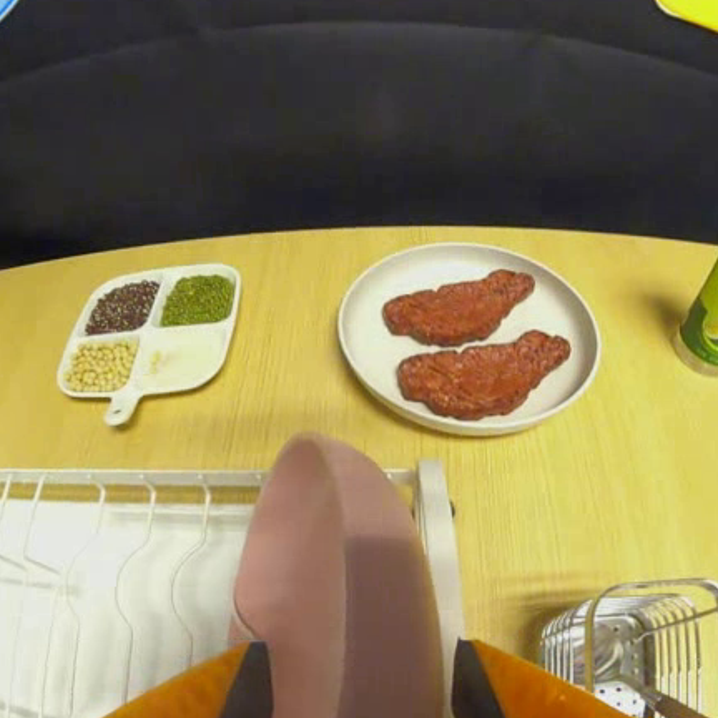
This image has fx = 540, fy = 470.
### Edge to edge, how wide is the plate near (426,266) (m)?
approximately 0.194 meters

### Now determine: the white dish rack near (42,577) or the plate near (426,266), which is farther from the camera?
the plate

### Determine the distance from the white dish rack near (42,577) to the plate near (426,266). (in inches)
approximately 15.7 inches

